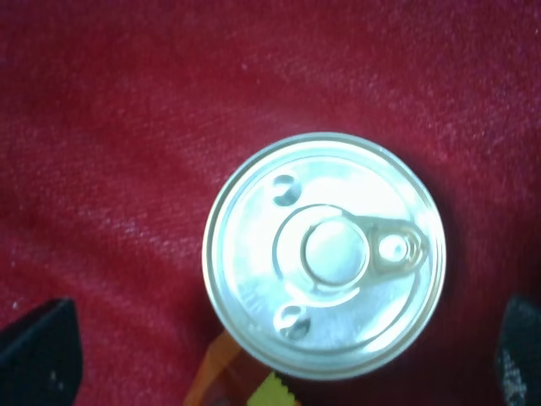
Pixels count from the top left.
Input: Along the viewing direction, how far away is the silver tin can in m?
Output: 0.143
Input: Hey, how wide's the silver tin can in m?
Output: 0.067
